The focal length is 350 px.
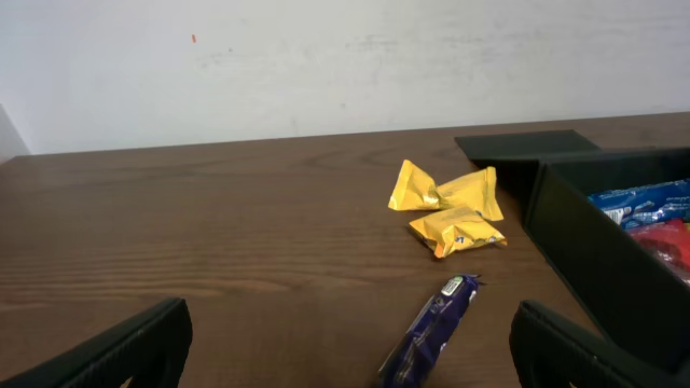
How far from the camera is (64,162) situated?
58.5 centimetres

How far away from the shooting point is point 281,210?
0.428 m

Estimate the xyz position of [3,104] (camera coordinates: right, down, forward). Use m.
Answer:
(-0.581, -0.153, 0.587)

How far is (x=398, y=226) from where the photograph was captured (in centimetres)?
38.9

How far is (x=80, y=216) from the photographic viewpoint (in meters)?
0.440

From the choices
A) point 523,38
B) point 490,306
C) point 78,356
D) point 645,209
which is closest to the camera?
point 78,356

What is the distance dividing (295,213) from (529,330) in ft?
1.154

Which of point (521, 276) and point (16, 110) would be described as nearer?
point (521, 276)

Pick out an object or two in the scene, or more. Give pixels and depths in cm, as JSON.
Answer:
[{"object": "blue snack bar", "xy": [431, 334], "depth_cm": 24.7}]

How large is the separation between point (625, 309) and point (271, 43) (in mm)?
542

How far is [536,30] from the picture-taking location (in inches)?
21.54

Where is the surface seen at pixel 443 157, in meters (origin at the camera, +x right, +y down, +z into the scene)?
(0.143, -0.055, 0.521)

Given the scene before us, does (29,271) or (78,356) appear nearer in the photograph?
(78,356)

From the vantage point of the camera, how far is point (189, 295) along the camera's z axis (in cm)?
31.9

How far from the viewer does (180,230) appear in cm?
40.5

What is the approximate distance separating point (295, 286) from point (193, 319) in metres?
0.090

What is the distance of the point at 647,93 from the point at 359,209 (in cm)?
57.3

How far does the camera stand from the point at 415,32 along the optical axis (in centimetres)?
54.5
